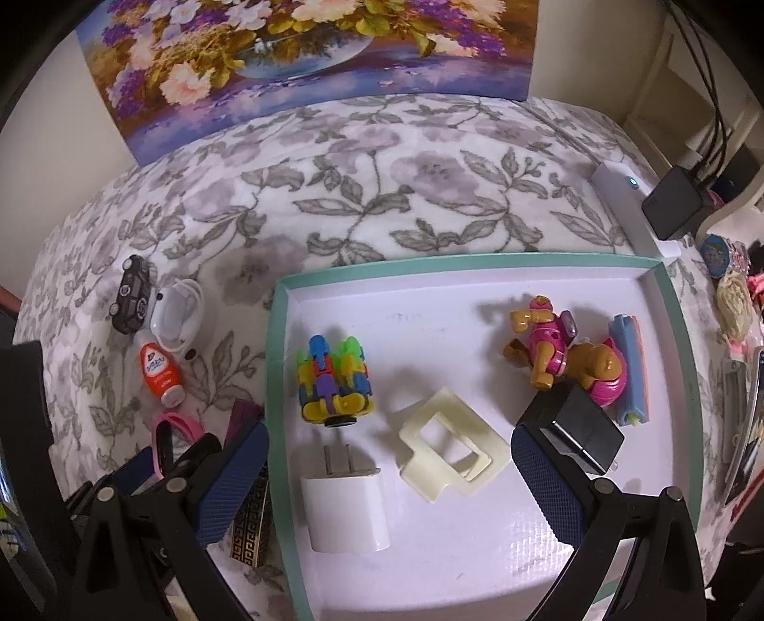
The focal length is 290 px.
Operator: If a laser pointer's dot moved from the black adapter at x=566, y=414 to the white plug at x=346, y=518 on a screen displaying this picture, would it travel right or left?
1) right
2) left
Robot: 2
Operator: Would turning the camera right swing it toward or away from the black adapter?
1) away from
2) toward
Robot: 2
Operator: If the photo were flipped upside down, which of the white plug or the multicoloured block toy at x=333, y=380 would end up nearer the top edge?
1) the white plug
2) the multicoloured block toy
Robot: 1
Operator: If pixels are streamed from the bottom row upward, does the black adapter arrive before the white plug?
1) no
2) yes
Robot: 1
